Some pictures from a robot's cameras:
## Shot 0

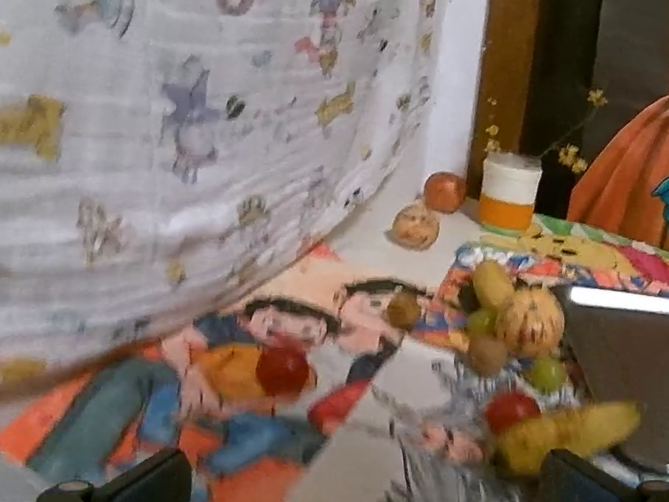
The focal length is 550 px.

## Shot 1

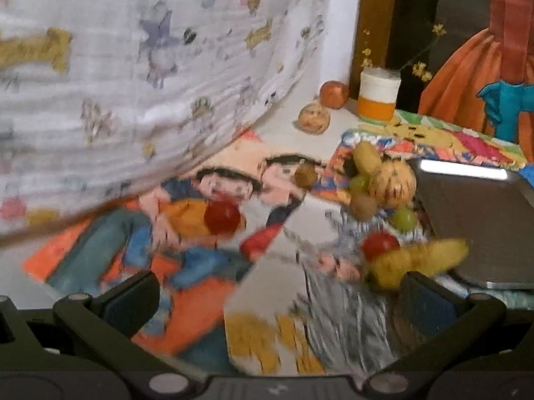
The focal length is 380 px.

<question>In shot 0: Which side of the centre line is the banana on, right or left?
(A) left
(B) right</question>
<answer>(B)</answer>
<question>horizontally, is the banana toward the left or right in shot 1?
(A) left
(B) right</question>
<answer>(B)</answer>
